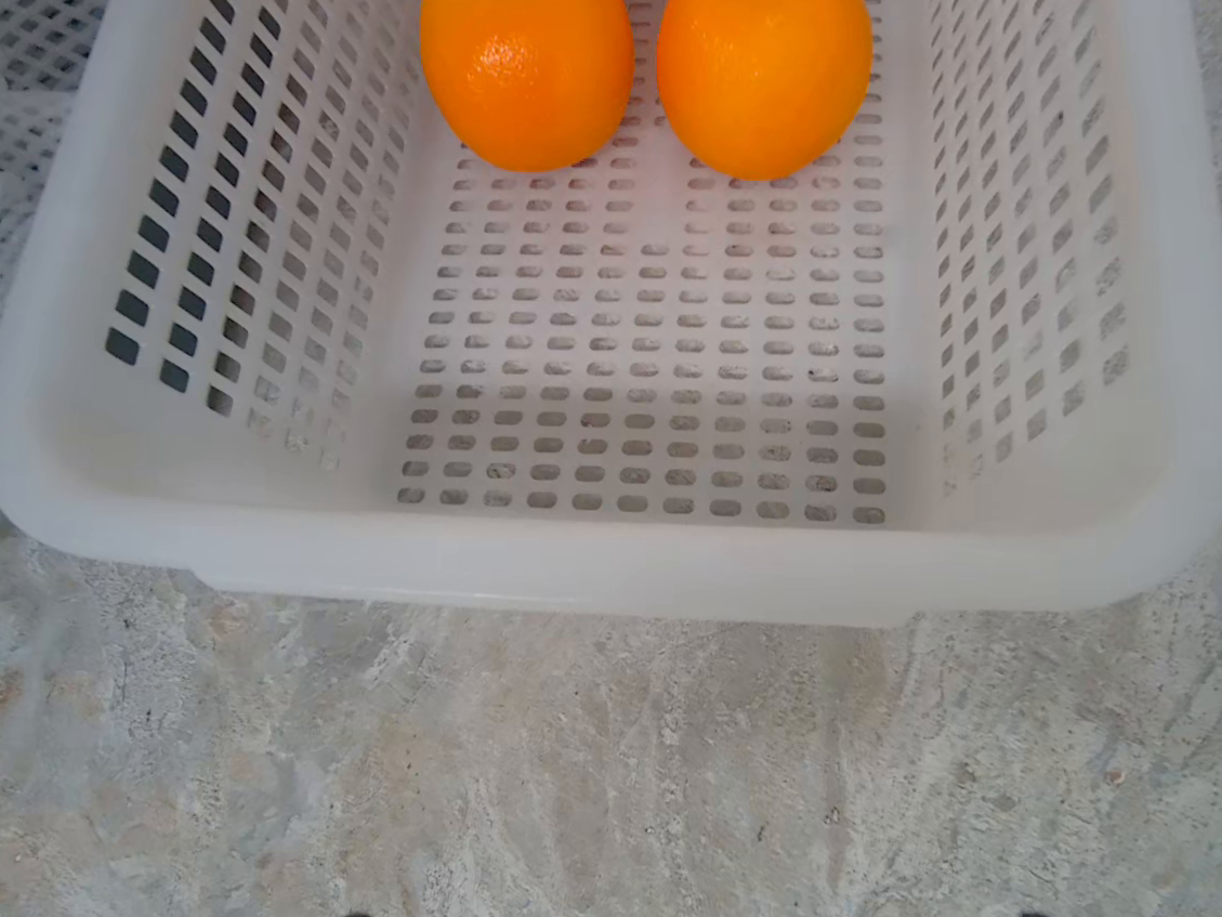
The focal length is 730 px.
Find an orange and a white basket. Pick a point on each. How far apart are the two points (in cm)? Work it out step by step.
Orange: at (769, 25), depth: about 23.4 cm
White basket: at (870, 391), depth: about 25.6 cm
Offset in the image plane: about 11.2 cm
Depth offset = 25.6 - 23.4 = 2.2 cm
Distance = sqrt(offset in the image plane^2 + depth offset^2) = sqrt(11.2^2 + 2.2^2) = 11.4 cm
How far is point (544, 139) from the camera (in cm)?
26.1
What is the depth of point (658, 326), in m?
0.274
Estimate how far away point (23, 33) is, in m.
0.274
